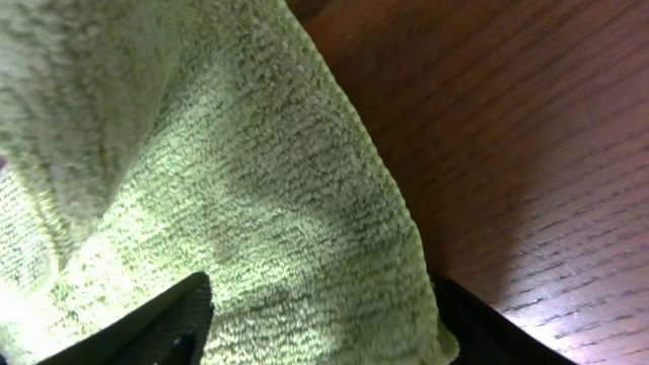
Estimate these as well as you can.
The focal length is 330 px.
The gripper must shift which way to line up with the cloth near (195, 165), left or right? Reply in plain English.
The cloth near (195, 165) lies to the gripper's left.
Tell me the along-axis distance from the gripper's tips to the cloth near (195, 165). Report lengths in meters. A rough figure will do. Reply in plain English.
For the fingertips to be even with the cloth near (195, 165), the arm must advance 0.02 m.
